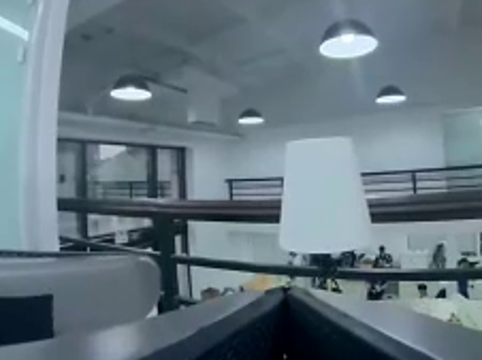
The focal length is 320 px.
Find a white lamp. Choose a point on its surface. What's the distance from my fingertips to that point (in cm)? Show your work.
Where the fingertips would meet: pixel (268, 287), depth ≈ 10.7 cm
White lamp: pixel (323, 194), depth ≈ 46.6 cm
Forward = object depth − fingertip depth = 46.6 − 10.7 = 35.9 cm
Right of the fingertips ≈ 5.8 cm
Down from the fingertips ≈ 3.3 cm
Total distance = √(forward² + right² + down²) = √(35.9² + 5.8² + 3.3²) = 36.5 cm
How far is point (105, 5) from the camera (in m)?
1.692
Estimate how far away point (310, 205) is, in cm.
46.7
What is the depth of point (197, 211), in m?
1.148
